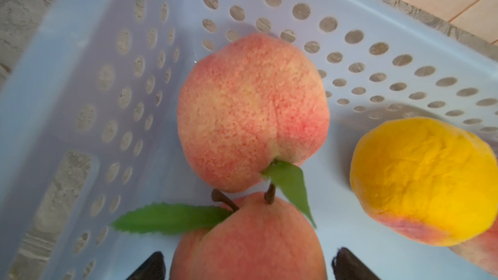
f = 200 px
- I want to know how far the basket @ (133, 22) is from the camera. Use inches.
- 3 inches.
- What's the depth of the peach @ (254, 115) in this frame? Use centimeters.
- 8 centimeters.
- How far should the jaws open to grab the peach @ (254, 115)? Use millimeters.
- 68 millimeters.
